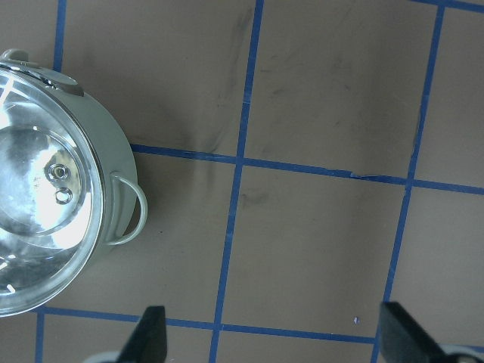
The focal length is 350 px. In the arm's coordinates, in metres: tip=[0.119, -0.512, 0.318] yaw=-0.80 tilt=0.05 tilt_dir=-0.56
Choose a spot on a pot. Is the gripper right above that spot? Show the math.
Pot: pixel (69, 189)
Where the gripper would land: (243, 205)
Offset right in the image ~ -0.191 m
Offset up in the image ~ 0.034 m
Image right, in the arm's axes = (cos(yaw), sin(yaw)) = (cos(-0.80), sin(-0.80)) = (0.697, -0.717)
Image up, in the arm's axes = (-sin(yaw), cos(yaw)) = (0.717, 0.697)
Move = offset right * image right + offset up * image up = -0.191 * (0.697, -0.717) + 0.034 * (0.717, 0.697) = (-0.109, 0.161) m
Target = tip + move = (0.119, -0.512) + (-0.109, 0.161) = (0.010, -0.351) m
Distance to move = sqrt((-0.109)**2 + 0.161**2) = 0.194 m
Lined up (within 0.02 m)? 0.194 >= 0.02, so no
